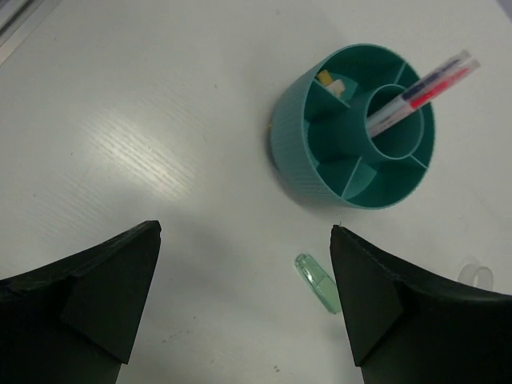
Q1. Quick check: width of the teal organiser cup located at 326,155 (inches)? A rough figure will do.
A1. 6 inches

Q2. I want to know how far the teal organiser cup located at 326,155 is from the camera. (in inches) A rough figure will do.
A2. 13 inches

